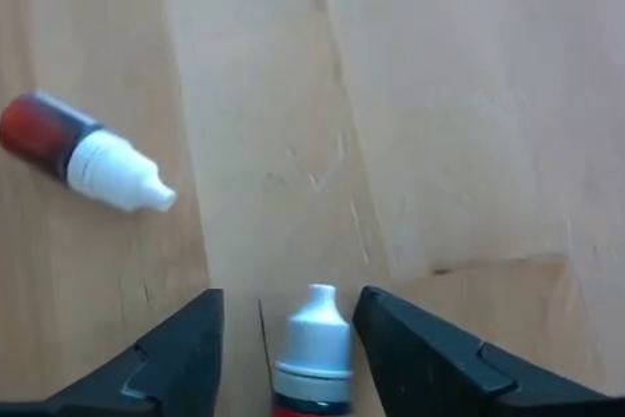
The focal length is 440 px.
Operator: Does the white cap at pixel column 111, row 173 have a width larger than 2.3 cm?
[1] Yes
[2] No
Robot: [2]
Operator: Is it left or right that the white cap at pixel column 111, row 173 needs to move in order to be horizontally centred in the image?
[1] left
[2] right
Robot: [2]
